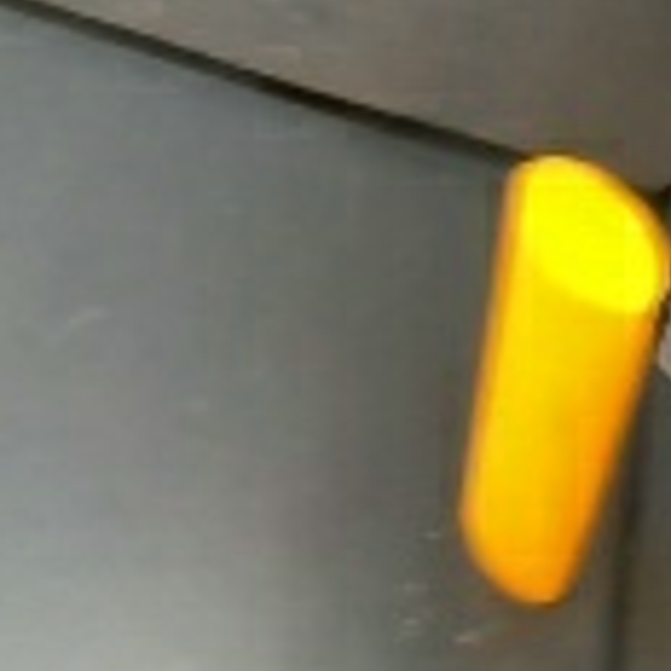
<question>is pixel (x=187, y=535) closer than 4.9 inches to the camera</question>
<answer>no</answer>
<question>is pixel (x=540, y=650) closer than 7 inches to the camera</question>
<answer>no</answer>
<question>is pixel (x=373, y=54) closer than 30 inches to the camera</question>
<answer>yes</answer>
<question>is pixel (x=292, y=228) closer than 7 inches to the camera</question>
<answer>no</answer>
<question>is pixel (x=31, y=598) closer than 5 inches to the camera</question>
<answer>no</answer>
